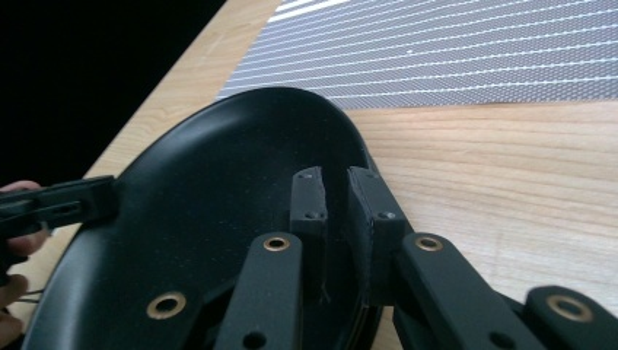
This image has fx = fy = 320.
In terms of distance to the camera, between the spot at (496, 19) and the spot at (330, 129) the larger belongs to the spot at (496, 19).
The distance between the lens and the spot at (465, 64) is 197 mm.
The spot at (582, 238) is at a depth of 121 mm.
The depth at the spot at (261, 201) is 199 mm.
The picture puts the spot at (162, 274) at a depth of 208 mm.
